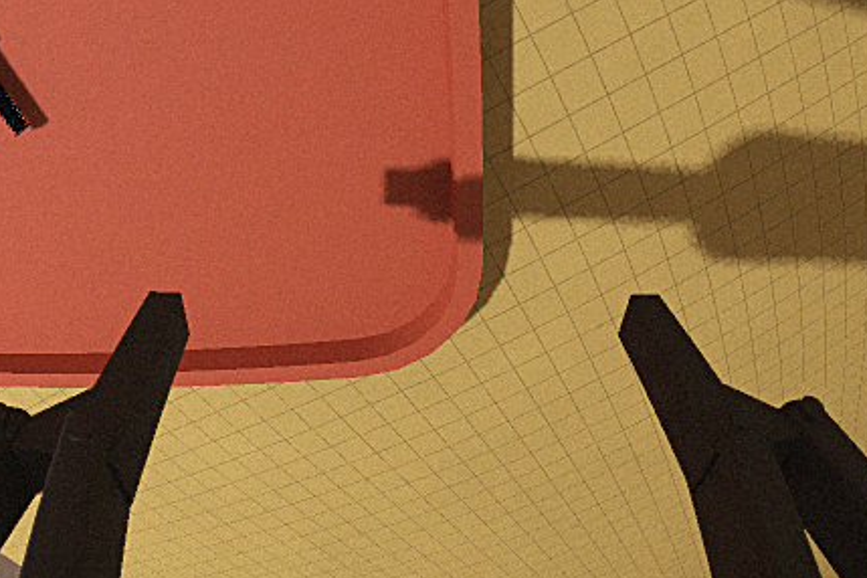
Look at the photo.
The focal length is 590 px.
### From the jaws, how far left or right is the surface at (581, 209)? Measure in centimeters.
5.5 centimeters right

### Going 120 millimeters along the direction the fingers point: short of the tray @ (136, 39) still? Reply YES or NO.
NO

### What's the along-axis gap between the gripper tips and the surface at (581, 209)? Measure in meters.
~0.062 meters

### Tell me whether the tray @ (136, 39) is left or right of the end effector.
left

